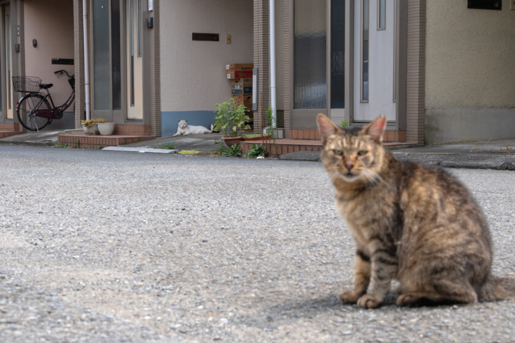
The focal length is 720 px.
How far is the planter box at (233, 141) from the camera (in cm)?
1343.0
